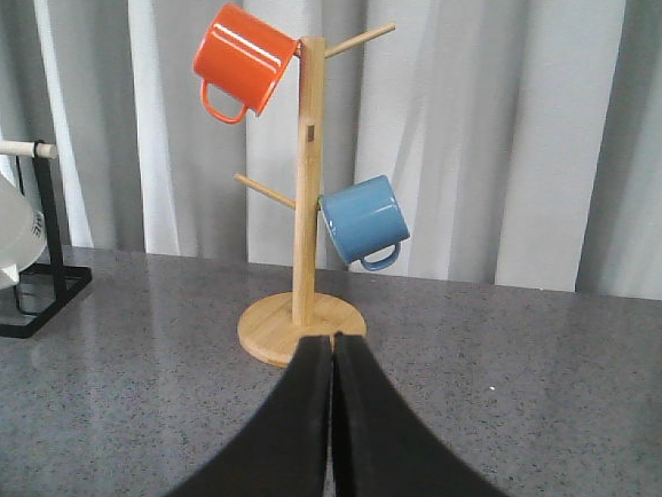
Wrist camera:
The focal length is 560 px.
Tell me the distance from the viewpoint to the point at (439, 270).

About 27.9 in from the camera.

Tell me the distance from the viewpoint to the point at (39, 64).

About 27.8 in from the camera.

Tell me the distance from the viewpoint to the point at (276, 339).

About 21.6 in from the camera.

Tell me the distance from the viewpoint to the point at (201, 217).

About 29.4 in from the camera.

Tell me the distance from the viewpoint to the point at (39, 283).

About 25.5 in from the camera.

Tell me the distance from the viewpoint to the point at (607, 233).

About 26.1 in from the camera.

